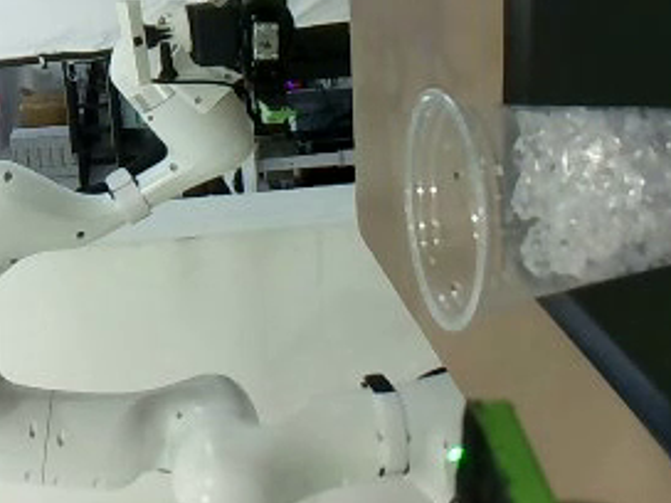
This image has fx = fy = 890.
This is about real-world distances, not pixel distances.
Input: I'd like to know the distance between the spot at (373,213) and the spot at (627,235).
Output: approx. 66.6 cm
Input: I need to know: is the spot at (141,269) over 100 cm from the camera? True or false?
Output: true
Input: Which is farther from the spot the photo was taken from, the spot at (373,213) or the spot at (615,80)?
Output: the spot at (373,213)
